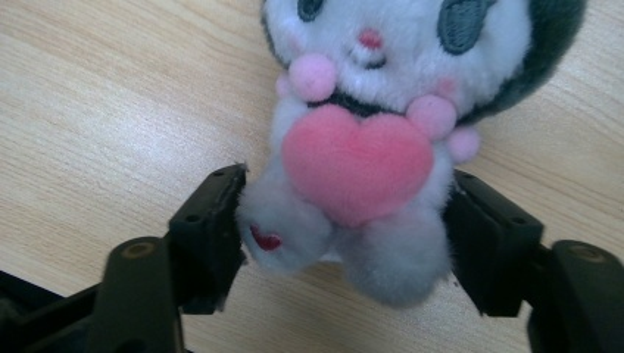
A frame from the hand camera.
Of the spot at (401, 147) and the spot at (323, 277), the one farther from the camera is the spot at (323, 277).
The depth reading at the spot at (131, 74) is 11.4 cm.
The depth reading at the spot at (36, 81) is 11.7 cm.
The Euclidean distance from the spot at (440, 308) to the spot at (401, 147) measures 9.0 cm.
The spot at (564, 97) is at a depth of 10.6 cm.
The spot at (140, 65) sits 11.3 cm from the camera.
